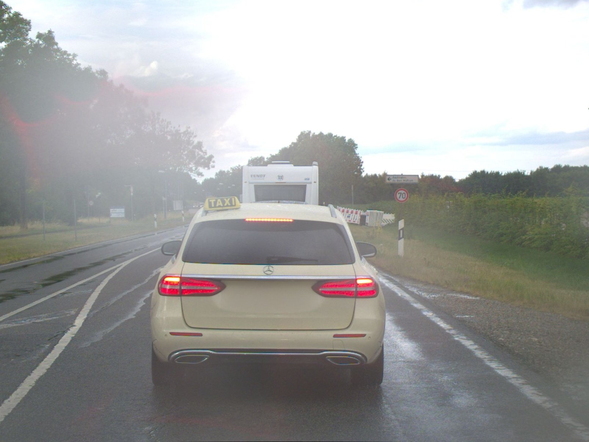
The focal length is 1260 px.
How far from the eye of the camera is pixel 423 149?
2079 inches

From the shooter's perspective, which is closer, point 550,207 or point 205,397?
point 205,397

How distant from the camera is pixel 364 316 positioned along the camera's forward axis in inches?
356

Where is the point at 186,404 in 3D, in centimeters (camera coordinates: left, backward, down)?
(78, -912, 132)

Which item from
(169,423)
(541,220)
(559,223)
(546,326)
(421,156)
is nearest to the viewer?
(169,423)

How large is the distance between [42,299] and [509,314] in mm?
7197

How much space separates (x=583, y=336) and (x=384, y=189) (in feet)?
125

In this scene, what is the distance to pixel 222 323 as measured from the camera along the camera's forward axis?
29.5ft

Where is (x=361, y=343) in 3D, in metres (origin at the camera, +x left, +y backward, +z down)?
(-0.48, -8.97, 0.86)

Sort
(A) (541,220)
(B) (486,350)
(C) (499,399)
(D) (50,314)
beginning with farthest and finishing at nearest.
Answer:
(A) (541,220)
(D) (50,314)
(B) (486,350)
(C) (499,399)

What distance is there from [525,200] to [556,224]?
15.8 feet

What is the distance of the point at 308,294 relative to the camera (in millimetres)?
9073

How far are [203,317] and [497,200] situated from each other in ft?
127

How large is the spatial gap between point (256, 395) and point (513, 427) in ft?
6.07

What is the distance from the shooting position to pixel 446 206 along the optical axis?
62.7m

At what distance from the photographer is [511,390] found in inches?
390

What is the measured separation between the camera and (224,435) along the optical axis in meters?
8.37

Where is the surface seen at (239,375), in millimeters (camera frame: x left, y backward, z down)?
(391, -9035, 1100)

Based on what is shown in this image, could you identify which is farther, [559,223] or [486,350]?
[559,223]

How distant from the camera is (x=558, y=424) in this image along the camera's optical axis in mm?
8522

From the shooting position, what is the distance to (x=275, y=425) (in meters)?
8.64

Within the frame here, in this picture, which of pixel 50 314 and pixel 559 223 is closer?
pixel 50 314

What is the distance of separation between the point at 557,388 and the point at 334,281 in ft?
8.61
